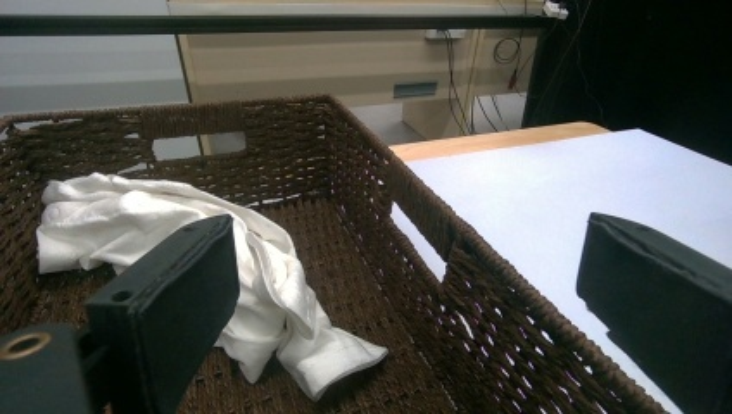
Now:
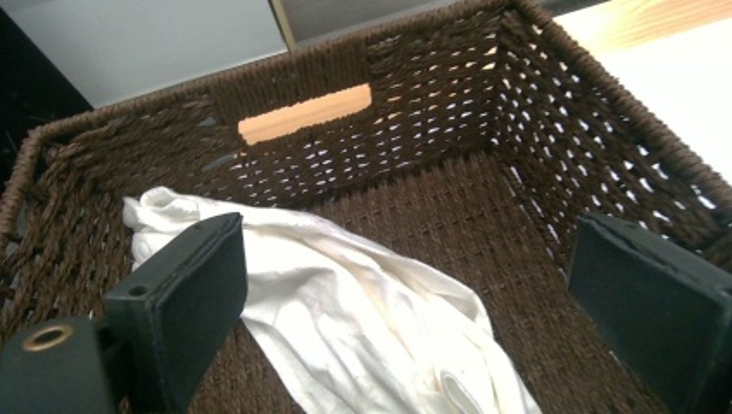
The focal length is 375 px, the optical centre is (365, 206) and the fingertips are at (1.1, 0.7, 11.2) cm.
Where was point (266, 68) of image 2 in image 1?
[180, 108]
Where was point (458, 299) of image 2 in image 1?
[278, 241]
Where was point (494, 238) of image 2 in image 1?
[321, 240]
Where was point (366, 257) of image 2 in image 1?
[223, 209]
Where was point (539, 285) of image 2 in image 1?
[345, 262]
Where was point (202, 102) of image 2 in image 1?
[133, 120]
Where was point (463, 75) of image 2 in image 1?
[304, 138]
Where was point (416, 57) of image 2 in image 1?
[274, 121]
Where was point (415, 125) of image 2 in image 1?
[275, 169]
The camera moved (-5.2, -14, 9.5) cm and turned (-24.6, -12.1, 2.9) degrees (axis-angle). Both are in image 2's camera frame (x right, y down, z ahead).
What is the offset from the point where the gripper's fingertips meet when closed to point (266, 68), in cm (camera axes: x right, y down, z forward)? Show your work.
In image 1: (180, 108)
Lens distortion: small
With the camera's turn undone = (180, 108) rotated by (24.6, 12.1, -2.9) degrees = (232, -70)
Disparity in y = -70 - 68 = -138 px
Pixels from centre = -70 - 206 = -276 px
Depth = (focal length × move down - pixels from centre × move ahead) / disparity = (375 × (-14) - (-276) × 9.5) / (-138) = (-5250 - (-2622)) / (-138) = -2628 / (-138) = 19.0 cm
Right of the camera = (x - centre x) × depth / focal length = (266 - 365) × 19.0 / 375 = -5.0 cm
Down from the camera = (y - centre y) × depth / focal length = (68 - 206) × 19.0 / 375 = -7.0 cm
Offset = (right, down, depth) - fingertips = (-5.0, -7.0, 19.0) - (1.1, 0.7, 11.2) = (-6.1, -7.7, 7.8) cm
Between the fingers? no
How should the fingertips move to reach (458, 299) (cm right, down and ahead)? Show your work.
In image 1: (278, 241)
Lens distortion: small
With the camera's turn undone = (278, 241) rotated by (24.6, 12.1, -2.9) degrees = (355, 78)
Disparity in y = 78 - 299 = -221 px
Pixels from centre = 78 - 206 = -128 px
Depth = (focal length × move down - pixels from centre × move ahead) / disparity = (375 × (-14) - (-128) × 9.5) / (-221) = (-5250 - (-1216)) / (-221) = -4034 / (-221) = 18.3 cm
Right of the camera = (x - centre x) × depth / focal length = (458 - 365) × 18.3 / 375 = 4.5 cm
Down from the camera = (y - centre y) × depth / focal length = (299 - 206) × 18.3 / 375 = 4.5 cm
Offset = (right, down, depth) - fingertips = (4.5, 4.5, 18.3) - (1.1, 0.7, 11.2) = (3.4, 3.8, 7.1) cm
Between the fingers? no
